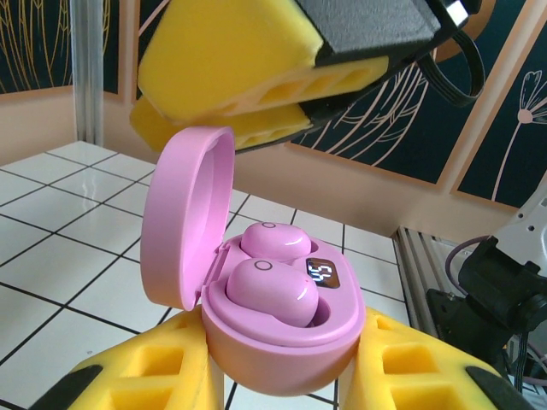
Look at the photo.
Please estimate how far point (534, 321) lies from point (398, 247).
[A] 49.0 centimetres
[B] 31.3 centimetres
B
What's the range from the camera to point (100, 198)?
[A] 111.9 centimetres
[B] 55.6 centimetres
B
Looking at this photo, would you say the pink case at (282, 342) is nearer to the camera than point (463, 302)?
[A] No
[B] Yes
B
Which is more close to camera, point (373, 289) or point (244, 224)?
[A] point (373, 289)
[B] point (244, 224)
A
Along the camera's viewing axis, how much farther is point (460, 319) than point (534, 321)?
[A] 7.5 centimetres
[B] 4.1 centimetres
A
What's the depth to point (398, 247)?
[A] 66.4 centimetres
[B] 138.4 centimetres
A
